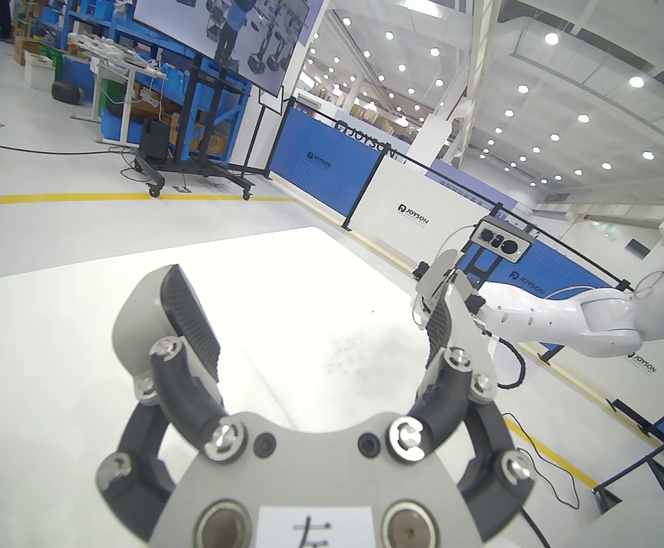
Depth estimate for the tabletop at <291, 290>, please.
About 0.48 m
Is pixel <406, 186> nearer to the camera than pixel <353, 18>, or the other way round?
Pixel <406, 186>
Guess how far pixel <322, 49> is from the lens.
About 6.35 m
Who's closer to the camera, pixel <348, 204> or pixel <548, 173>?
Pixel <348, 204>
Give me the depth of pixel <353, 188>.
About 3.22 m
